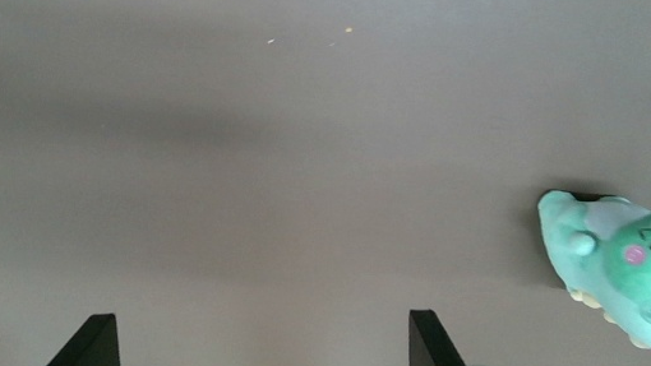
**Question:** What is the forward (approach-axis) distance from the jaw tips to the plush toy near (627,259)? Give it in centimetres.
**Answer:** ~25.2 centimetres.

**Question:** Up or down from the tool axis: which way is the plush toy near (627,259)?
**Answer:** Down.

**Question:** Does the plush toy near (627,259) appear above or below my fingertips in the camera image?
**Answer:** Above.

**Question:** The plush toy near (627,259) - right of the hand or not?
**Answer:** Yes.

